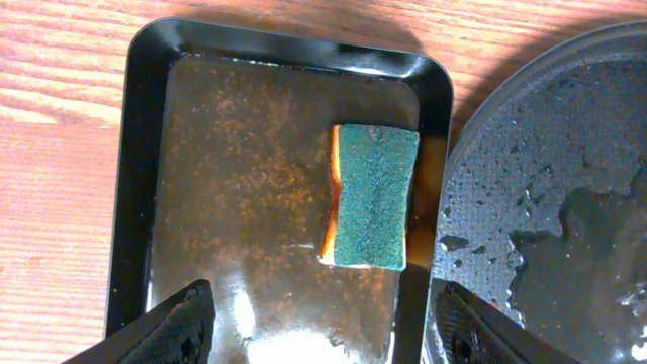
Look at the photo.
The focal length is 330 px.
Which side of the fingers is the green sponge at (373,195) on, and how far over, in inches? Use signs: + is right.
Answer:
1.2
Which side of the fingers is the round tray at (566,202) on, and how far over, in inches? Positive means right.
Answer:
7.1
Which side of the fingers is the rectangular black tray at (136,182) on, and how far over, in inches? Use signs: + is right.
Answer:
-4.4
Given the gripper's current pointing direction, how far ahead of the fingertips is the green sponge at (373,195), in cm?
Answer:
10.8
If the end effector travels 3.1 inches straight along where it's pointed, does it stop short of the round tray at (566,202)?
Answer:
Yep.
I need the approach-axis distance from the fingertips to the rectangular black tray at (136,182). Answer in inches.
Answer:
4.1
